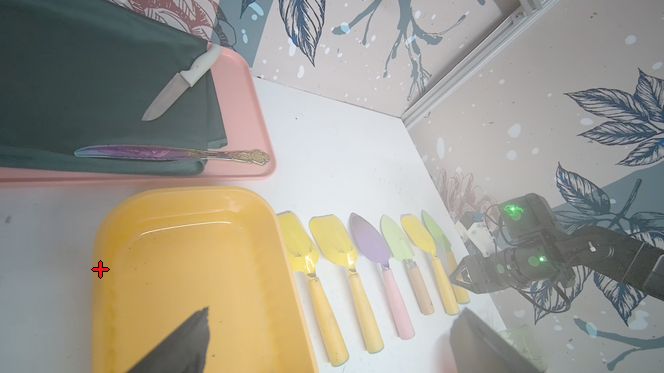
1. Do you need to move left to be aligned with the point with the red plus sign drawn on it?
Yes
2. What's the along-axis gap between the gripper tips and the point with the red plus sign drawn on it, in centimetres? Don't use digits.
Eight centimetres
